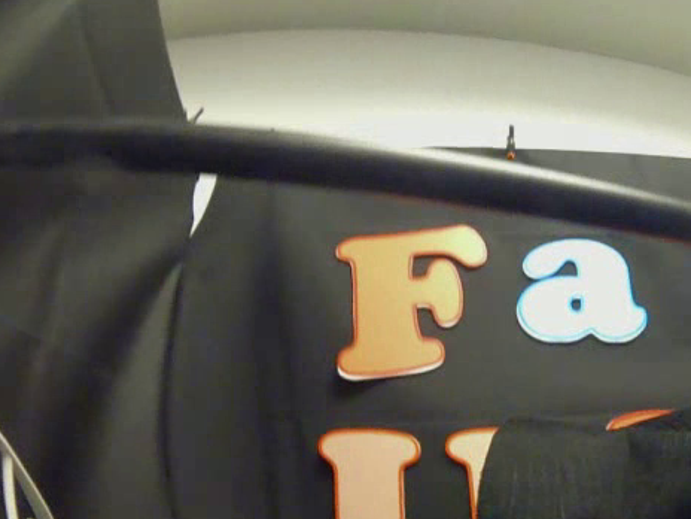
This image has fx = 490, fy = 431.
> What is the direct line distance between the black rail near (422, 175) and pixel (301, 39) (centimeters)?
about 178.6 centimeters
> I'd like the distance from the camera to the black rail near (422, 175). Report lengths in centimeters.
about 14.4 centimeters
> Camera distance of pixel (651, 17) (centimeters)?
about 135.3 centimeters
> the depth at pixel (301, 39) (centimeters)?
about 166.4 centimeters
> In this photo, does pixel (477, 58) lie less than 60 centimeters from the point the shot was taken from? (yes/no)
no
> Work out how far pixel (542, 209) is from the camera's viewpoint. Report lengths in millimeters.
about 145 millimeters
